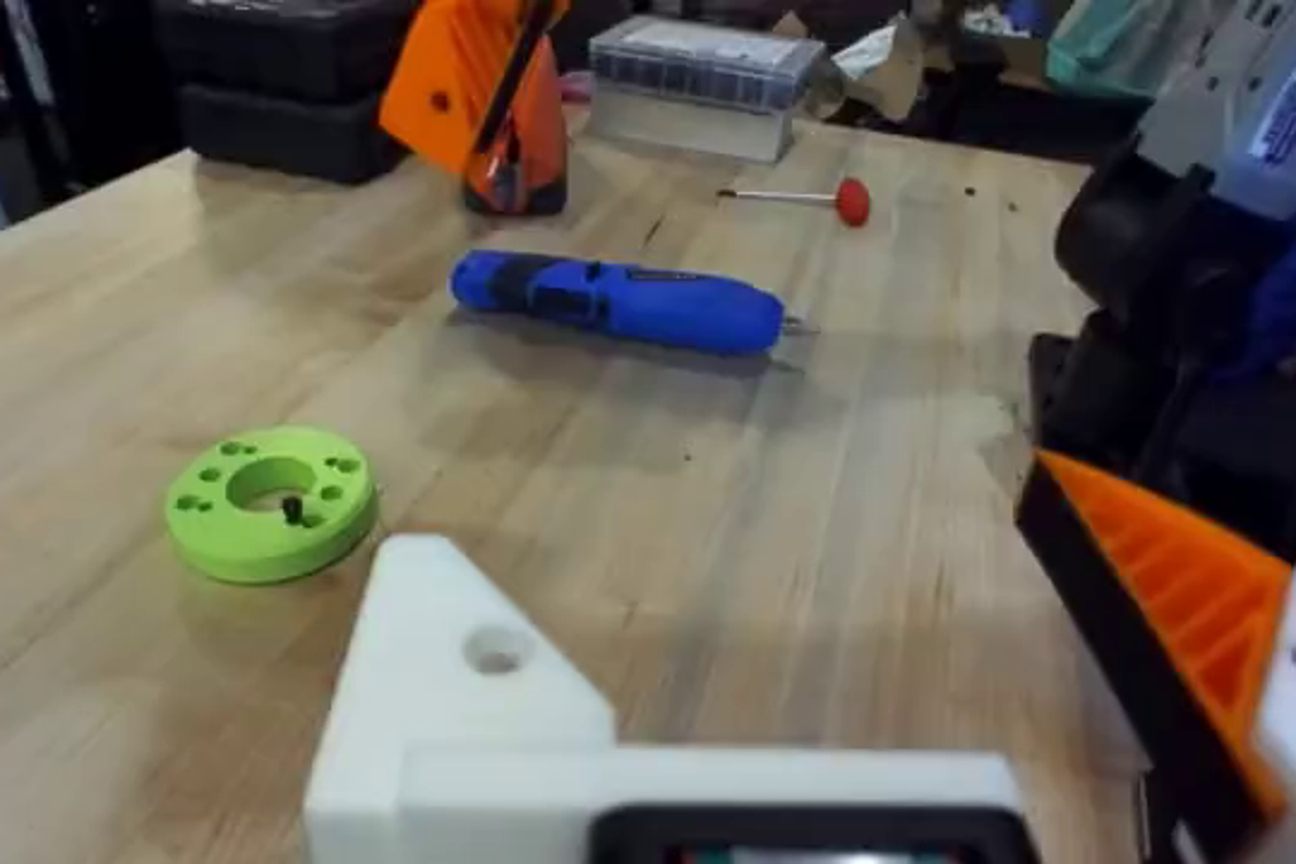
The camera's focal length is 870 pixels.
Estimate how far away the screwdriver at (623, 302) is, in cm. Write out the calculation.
True size ≈ 4.4 cm
Opposite edges: (618, 335), (630, 264)
Size in the image = √((630 - 618)² + (335 - 264)²) = 72 px
Depth = focal length · true size / size in the image = 870 · 4.4 / 72 = 53.2 cm
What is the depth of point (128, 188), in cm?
68.9
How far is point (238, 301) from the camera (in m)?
0.558
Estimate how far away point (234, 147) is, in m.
0.723
